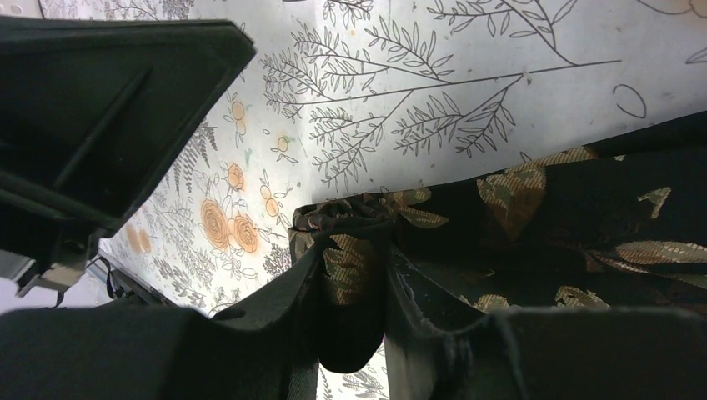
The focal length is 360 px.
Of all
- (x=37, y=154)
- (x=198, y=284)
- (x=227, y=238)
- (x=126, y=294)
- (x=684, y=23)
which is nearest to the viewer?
(x=684, y=23)

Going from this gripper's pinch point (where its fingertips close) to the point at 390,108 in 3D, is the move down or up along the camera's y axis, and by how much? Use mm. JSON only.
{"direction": "up", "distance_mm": 57}

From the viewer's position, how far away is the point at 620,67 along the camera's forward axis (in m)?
0.095

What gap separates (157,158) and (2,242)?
4.8 centimetres

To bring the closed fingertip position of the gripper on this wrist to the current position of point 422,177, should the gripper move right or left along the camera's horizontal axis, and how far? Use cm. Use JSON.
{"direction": "right", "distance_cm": 2.7}

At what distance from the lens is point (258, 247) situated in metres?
0.239

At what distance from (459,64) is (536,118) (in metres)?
0.031

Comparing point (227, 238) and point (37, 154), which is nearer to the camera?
point (37, 154)

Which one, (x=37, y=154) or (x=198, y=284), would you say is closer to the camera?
(x=37, y=154)

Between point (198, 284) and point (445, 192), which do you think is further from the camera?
point (198, 284)

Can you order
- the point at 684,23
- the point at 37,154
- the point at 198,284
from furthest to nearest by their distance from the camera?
1. the point at 198,284
2. the point at 37,154
3. the point at 684,23

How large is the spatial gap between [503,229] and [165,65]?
12.3cm

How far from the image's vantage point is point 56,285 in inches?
4.23

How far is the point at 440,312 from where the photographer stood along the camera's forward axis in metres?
0.076

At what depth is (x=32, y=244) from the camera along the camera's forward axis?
107 mm

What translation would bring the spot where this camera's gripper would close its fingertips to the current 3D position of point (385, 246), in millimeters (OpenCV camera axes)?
(10, -4, -29)

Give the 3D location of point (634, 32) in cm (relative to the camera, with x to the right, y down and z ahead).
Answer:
(7.1, -4.4, 9.1)

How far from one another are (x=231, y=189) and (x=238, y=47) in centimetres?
13.0

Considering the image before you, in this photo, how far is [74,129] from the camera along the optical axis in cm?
11.5

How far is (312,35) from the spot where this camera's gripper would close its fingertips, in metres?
0.097

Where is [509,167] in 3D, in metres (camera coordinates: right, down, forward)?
(0.051, -0.012, 0.120)

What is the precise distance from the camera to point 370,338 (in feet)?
0.391

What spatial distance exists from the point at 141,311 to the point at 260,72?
0.179 meters

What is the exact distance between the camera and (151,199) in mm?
345

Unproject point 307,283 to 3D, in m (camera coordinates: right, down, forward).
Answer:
(-0.013, 0.021, 0.096)

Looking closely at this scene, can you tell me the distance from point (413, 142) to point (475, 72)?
34mm

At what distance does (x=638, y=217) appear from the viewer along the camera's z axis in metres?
0.092
